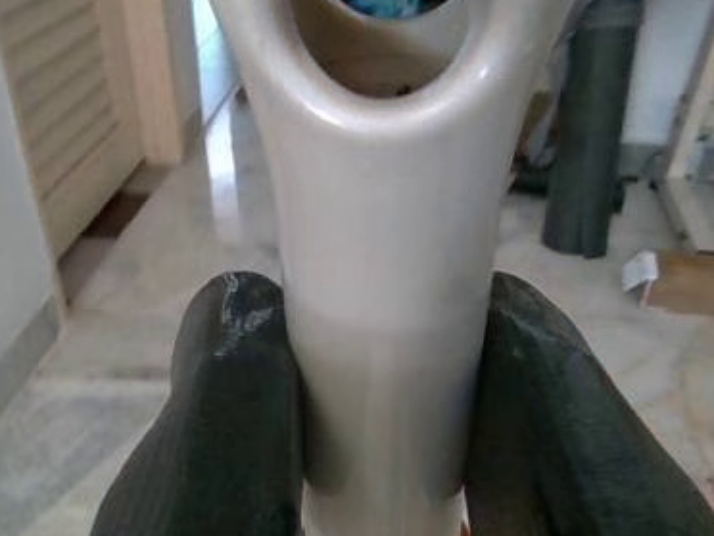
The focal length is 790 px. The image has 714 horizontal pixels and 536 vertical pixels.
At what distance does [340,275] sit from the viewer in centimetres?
7.0

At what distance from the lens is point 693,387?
1175mm

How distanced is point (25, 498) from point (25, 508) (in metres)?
0.015

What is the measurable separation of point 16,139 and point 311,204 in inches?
45.80

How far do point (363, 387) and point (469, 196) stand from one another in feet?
0.073

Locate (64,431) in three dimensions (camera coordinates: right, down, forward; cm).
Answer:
(-40.9, 22.7, 107.8)

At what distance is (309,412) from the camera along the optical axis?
8.3 cm

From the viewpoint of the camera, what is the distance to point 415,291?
7.0cm

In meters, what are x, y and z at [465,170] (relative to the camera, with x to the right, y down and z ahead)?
(0.009, -0.008, 0.064)

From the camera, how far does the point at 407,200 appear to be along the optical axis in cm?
6.4

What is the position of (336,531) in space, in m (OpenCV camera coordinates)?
(-0.002, 0.031, 0.093)

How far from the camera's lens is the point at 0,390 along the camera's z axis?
1086mm

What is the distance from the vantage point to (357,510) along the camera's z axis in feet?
0.294

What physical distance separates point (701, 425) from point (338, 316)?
1159 millimetres

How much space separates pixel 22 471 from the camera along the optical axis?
3.315 ft

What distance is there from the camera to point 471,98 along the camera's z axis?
0.061 metres
